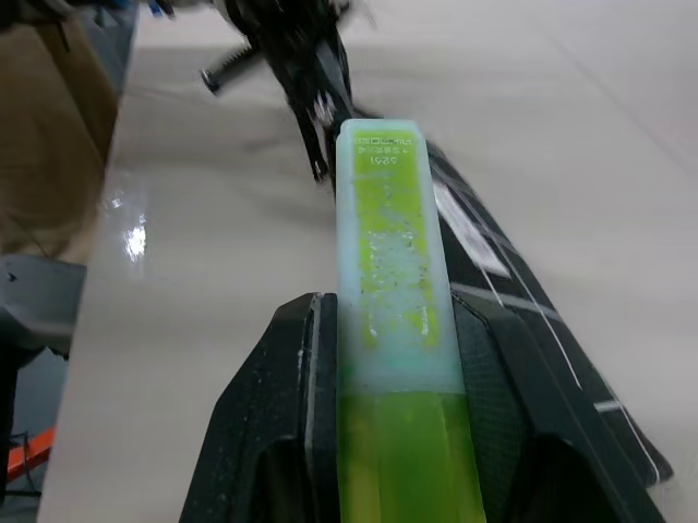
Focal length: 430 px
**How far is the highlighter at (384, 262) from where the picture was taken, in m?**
0.096 metres.

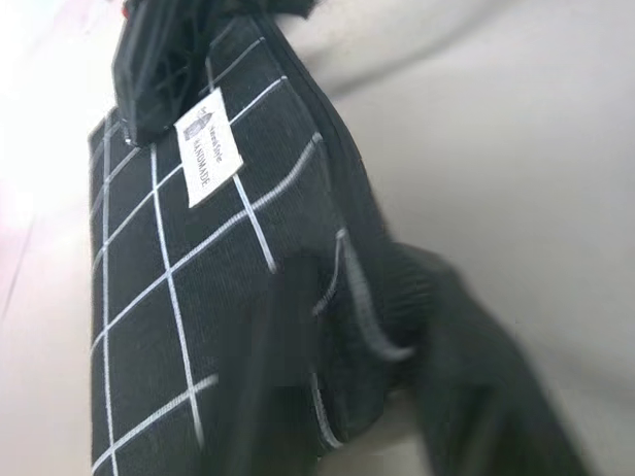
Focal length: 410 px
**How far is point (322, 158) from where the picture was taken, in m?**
0.107 metres.

